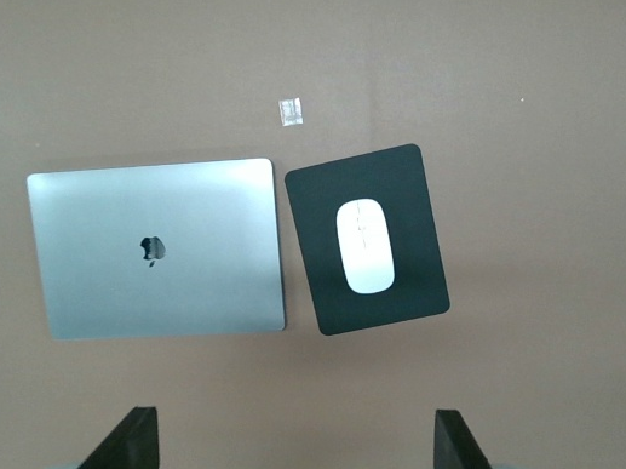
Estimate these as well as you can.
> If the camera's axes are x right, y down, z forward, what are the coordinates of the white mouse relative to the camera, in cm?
(4.2, -1.4, 56.2)
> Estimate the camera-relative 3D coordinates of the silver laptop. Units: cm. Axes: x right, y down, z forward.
(-20.2, 0.9, 56.8)
